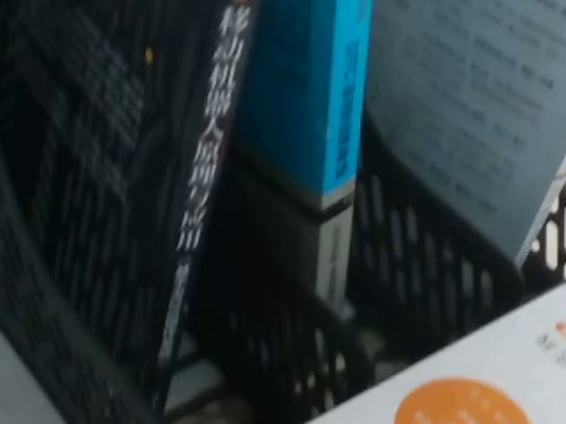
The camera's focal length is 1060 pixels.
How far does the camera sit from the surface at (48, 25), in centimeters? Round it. about 41 centimetres
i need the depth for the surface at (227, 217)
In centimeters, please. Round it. about 47 centimetres
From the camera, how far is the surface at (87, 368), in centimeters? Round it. about 43 centimetres
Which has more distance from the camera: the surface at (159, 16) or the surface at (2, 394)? the surface at (2, 394)
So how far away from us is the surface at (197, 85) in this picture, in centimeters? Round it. about 32 centimetres
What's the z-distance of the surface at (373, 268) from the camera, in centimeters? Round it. about 53 centimetres
